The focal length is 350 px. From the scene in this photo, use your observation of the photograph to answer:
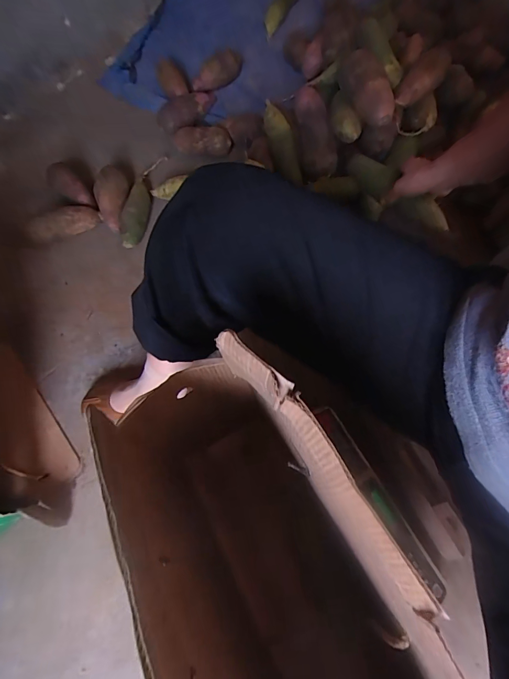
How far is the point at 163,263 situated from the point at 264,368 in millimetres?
203

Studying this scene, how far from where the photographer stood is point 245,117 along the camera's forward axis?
91.3 cm

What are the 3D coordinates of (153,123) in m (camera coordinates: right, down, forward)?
(-0.271, -0.577, 0.942)

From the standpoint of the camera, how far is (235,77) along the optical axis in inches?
41.98

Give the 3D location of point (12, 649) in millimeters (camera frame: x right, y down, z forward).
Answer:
(-390, 501, 569)

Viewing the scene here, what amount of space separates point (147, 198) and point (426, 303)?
2.373ft

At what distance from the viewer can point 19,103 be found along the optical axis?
1.06 m

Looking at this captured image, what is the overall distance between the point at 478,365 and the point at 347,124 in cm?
65.9

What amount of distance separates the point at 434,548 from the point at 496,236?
61.5 centimetres

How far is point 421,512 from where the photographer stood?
1.832 feet

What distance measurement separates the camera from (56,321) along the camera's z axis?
0.77m

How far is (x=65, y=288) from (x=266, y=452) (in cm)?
57.8

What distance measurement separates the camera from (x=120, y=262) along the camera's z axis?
79.9cm

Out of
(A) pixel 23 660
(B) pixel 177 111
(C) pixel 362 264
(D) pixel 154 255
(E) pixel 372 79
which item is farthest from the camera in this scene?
(B) pixel 177 111

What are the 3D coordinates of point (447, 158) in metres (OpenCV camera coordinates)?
(0.272, -0.255, 0.496)

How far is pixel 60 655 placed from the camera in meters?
0.55

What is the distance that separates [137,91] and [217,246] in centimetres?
105.7

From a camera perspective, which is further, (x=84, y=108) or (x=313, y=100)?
(x=84, y=108)

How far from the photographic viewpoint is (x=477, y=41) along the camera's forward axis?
3.322ft

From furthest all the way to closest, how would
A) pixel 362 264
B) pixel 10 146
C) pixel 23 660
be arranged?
1. pixel 10 146
2. pixel 23 660
3. pixel 362 264

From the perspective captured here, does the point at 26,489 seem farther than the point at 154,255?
Yes

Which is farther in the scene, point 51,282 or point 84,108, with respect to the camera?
point 84,108

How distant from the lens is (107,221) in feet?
2.72
